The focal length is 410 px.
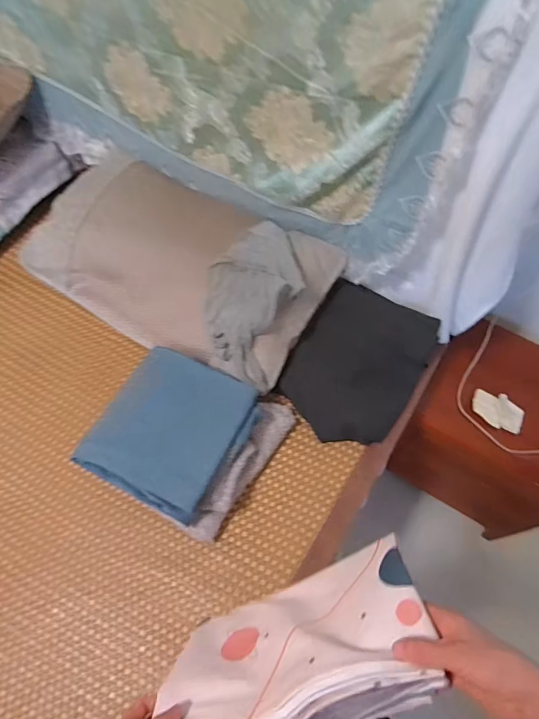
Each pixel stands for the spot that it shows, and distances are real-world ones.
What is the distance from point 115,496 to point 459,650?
0.66m

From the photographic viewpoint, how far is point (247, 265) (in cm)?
87.8

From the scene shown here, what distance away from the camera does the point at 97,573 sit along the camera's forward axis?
719mm

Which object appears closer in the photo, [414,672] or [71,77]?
[414,672]

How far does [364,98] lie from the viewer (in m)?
0.70

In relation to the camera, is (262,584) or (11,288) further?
(11,288)

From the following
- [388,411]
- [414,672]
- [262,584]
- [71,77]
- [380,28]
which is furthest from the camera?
[71,77]

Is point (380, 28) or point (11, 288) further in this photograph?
point (11, 288)

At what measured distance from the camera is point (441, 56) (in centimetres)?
61.5

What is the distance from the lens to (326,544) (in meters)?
0.75

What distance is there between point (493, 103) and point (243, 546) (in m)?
0.79

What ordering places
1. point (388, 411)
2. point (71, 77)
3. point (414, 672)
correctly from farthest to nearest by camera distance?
point (71, 77)
point (388, 411)
point (414, 672)

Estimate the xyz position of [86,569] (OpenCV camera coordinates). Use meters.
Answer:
(-0.334, 0.386, 0.724)

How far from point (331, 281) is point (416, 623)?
72.3cm

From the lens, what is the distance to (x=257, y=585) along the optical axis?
2.275ft

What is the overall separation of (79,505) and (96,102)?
92.7 cm

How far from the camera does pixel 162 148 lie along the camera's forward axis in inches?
40.84

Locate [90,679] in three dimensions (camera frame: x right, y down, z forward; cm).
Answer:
(-29.3, 52.7, 63.1)

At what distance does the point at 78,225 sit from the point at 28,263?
170mm

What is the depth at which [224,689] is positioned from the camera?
0.41 meters

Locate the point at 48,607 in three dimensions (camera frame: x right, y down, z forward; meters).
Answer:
(-0.390, 0.440, 0.693)

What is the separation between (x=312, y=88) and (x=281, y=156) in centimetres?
14.5

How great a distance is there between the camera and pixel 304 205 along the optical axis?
0.90 meters
